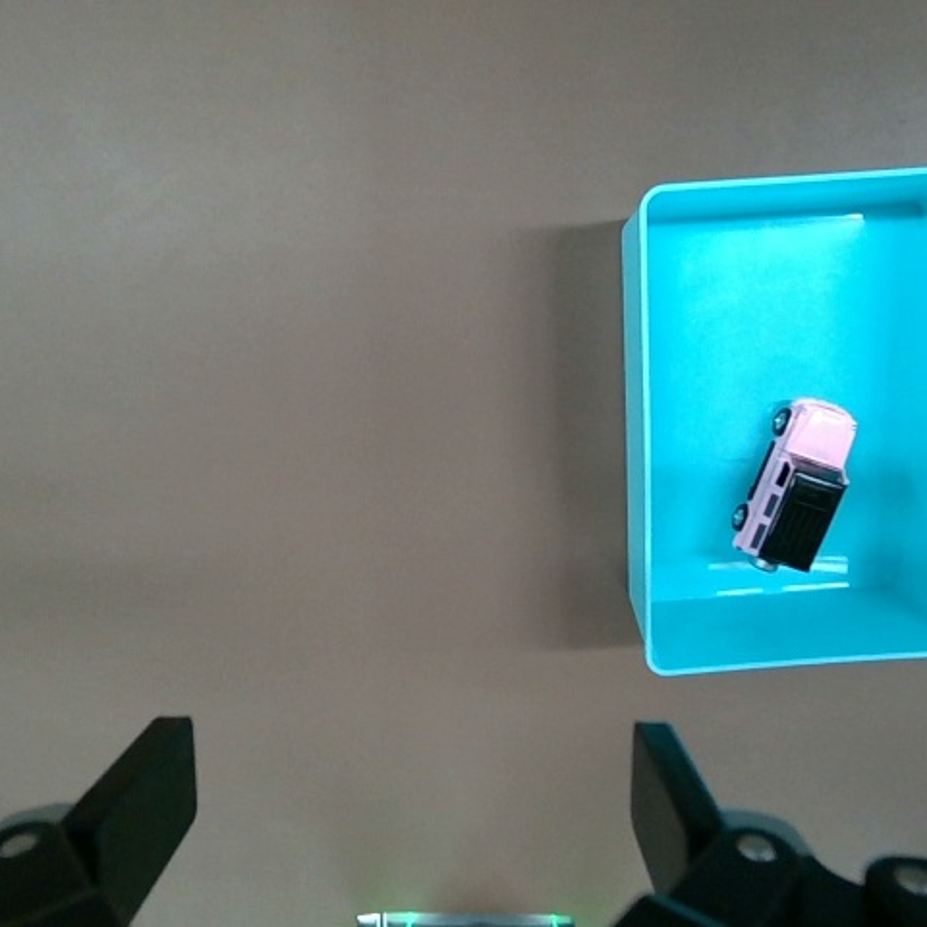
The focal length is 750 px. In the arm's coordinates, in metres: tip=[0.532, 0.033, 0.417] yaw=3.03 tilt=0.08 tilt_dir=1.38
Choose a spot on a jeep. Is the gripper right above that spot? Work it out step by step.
Jeep: pixel (794, 487)
Spot straight below the gripper: (453, 437)
Gap right in the picture ≈ 0.245 m
Gap up in the picture ≈ -0.033 m
Picture right, in the arm's axes = (cos(yaw), sin(yaw)) = (cos(3.03), sin(3.03)) = (-0.994, 0.111)
Picture up, in the arm's axes = (-sin(yaw), cos(yaw)) = (-0.111, -0.994)
Move = gap right × picture right + gap up × picture up = 0.245 × (-0.994, 0.111) + (-0.033) × (-0.111, -0.994) = (-0.240, 0.060) m
Goal = tip + move = (0.532, 0.033) + (-0.240, 0.060) = (0.292, 0.093) m
Length of the move = √((-0.240)² + 0.060²) = 0.247 m
Lined up (within 0.02 m)? 0.247 ≥ 0.02, so no
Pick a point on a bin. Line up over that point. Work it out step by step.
Bin: pixel (636, 427)
Spot straight below the gripper: (453, 437)
Gap right in the picture ≈ 0.129 m
Gap up in the picture ≈ 0.012 m
Picture right, in the arm's axes = (cos(yaw), sin(yaw)) = (cos(3.03), sin(3.03)) = (-0.994, 0.111)
Picture up, in the arm's axes = (-sin(yaw), cos(yaw)) = (-0.111, -0.994)
Move = gap right × picture right + gap up × picture up = 0.129 × (-0.994, 0.111) + 0.012 × (-0.111, -0.994) = (-0.130, 0.002) m
Goal = tip + move = (0.532, 0.033) + (-0.130, 0.002) = (0.402, 0.035) m
Length of the move = √((-0.130)² + 0.002²) = 0.130 m
Lined up to begin with (within 0.02 m)? 0.130 ≥ 0.02, so no
